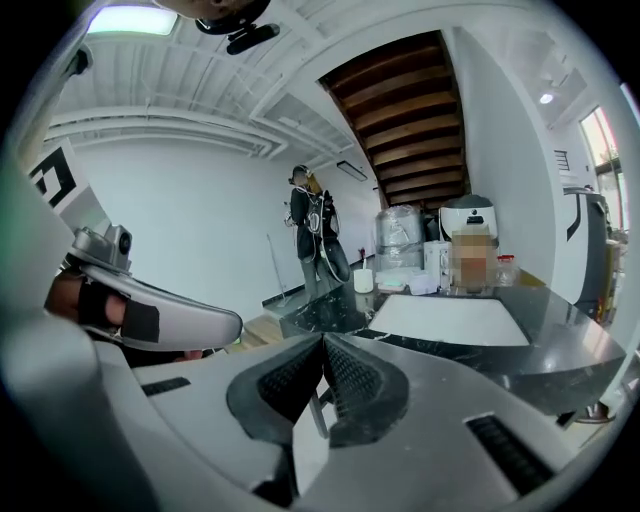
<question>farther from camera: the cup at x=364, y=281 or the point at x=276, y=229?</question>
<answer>point at x=276, y=229</answer>
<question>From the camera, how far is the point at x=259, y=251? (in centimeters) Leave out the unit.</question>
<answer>212.3</answer>
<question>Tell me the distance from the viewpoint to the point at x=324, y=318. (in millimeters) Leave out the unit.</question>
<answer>490</answer>
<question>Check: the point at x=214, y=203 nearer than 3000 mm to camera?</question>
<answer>Yep.</answer>
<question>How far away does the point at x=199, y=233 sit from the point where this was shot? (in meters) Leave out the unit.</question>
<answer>1.511</answer>
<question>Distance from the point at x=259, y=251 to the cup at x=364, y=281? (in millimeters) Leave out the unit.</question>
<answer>1848</answer>
